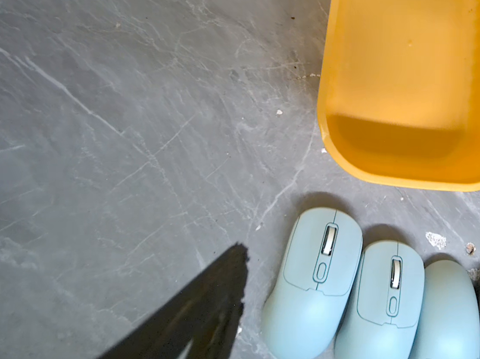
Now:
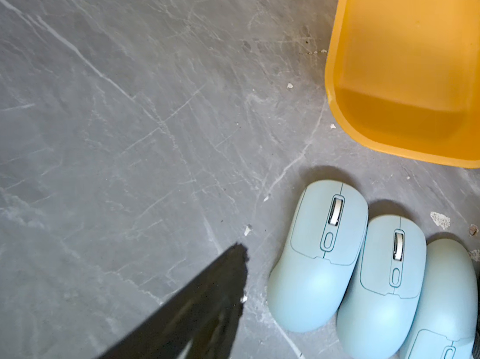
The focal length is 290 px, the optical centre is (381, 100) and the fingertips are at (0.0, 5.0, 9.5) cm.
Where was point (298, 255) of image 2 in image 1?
[291, 287]
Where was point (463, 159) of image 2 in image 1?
[461, 183]
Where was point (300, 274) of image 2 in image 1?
[294, 306]
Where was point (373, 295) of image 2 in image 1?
[370, 325]
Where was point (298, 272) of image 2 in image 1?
[291, 304]
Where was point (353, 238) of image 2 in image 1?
[347, 267]
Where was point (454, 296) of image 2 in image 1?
[455, 320]
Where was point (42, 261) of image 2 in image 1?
[36, 302]
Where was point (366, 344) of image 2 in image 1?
out of view
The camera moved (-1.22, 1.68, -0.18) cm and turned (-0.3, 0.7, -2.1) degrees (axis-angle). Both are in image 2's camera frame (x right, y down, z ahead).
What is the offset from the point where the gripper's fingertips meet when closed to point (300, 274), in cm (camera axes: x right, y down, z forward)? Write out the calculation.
Same point in image 1: (294, 306)
Lens distortion: small, but non-square pixels can throw off triangulation
Depth ≈ 20.5 cm
Right of the camera ≈ -5.7 cm
Down from the camera ≈ 11.6 cm
Offset = (right, down, depth) - fingertips = (-5.7, 11.6, 20.5) - (0.0, 5.0, 9.5) = (-5.7, 6.6, 11.0) cm
Between the fingers? no
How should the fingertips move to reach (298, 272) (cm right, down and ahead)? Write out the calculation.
Same point in image 1: (291, 304)
Lens distortion: small, but non-square pixels can throw off triangulation
Depth ≈ 20.6 cm
Right of the camera ≈ -6.0 cm
Down from the camera ≈ 11.5 cm
Offset = (right, down, depth) - fingertips = (-6.0, 11.5, 20.6) - (0.0, 5.0, 9.5) = (-6.0, 6.5, 11.1) cm
Between the fingers? no
